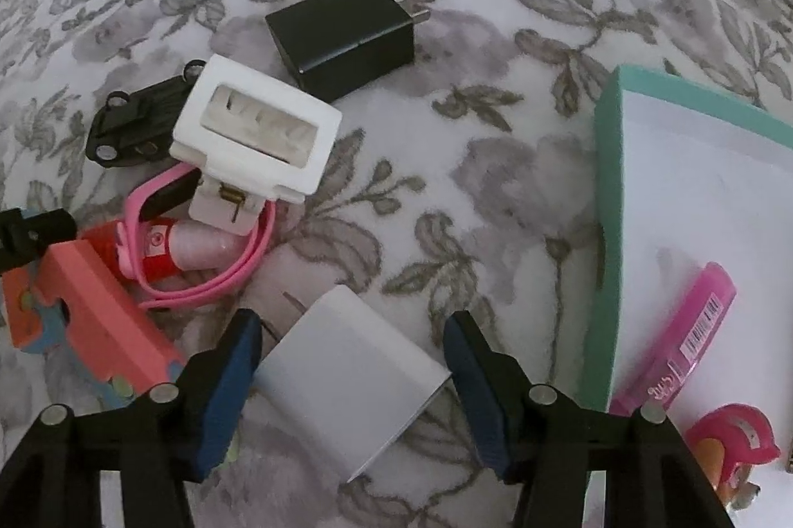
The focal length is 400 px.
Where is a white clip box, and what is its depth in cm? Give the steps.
Position in the image: (255, 130)
Endpoints: (215, 226), (279, 80)
Size in pixels = √((279 - 215)² + (226 - 80)²) = 159 px
Actual size ≈ 5.2 cm
Depth = focal length · actual size / size in pixels = 400 · 5.2 / 159 = 13.1 cm
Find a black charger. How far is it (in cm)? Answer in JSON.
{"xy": [342, 40], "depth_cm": 13.9}
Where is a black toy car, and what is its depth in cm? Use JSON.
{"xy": [136, 127], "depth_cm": 14.9}
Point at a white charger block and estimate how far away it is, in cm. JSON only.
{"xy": [352, 371], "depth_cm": 9.6}
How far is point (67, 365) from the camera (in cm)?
14.1
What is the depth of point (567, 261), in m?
0.122
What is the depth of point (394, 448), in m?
0.112
